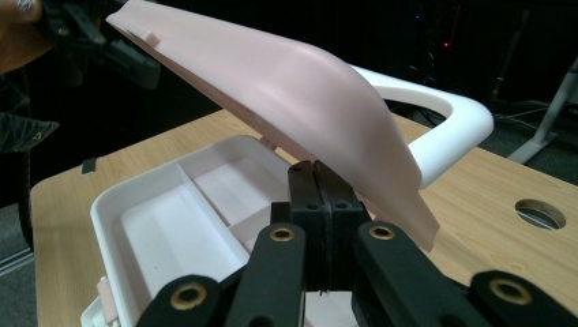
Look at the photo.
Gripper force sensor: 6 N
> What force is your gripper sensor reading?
My gripper force sensor reads 6 N.
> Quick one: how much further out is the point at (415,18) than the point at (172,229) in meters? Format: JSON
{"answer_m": 1.173}
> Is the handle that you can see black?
No, it's white.
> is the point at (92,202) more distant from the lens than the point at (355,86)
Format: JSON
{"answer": true}
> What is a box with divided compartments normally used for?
Storing and sorting small items.
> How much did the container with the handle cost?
Can't tell from the photo.
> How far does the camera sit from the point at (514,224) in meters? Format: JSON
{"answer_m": 0.351}
